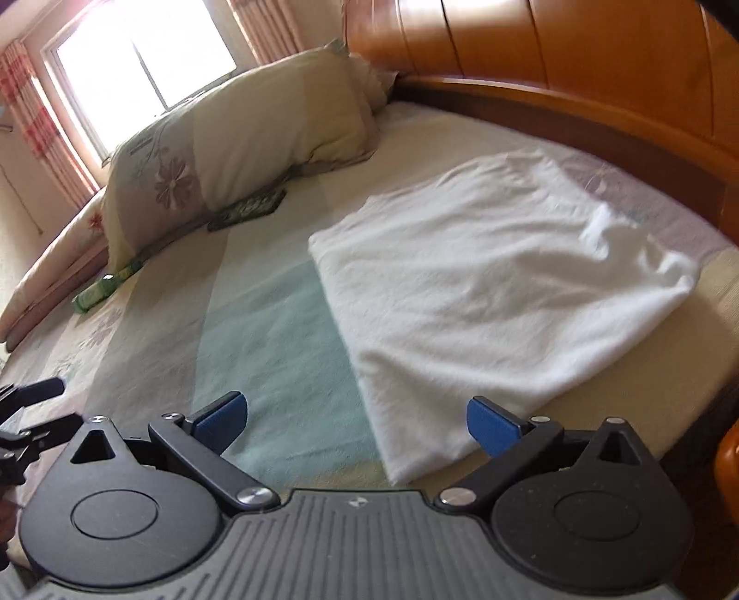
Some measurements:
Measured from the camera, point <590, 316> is 16.3 centimeters away.
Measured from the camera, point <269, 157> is 57.1 centimeters away.
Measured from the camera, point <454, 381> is 17.2 centimeters away.
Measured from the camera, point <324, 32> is 178.8 centimeters away.
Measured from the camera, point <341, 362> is 24.1 centimeters away.
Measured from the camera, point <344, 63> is 62.3 centimeters away.
